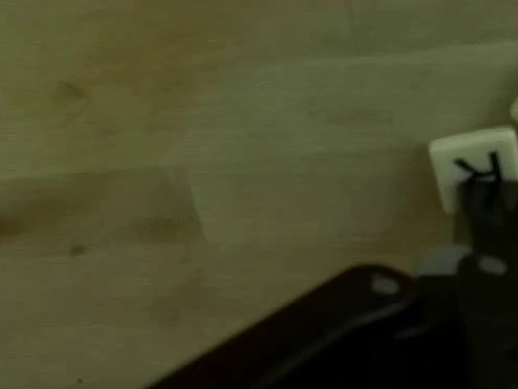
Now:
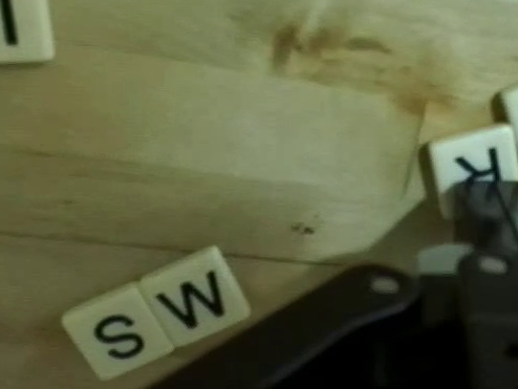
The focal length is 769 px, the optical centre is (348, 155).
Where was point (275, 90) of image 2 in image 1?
out of view
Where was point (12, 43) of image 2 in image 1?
out of view
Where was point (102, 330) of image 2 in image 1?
out of view
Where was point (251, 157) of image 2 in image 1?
out of view
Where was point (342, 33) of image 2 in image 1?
out of view
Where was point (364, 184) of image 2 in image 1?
out of view
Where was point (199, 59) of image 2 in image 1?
out of view
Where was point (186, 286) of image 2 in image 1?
out of view
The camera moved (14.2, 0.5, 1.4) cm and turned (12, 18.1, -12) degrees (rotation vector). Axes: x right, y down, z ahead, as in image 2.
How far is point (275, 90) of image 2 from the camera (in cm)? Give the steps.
In image 1: out of view, so can't triangulate
Estimated depth ≈ 15.9 cm
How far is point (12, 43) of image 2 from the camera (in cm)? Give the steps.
In image 1: out of view, so can't triangulate
Estimated depth ≈ 14.5 cm
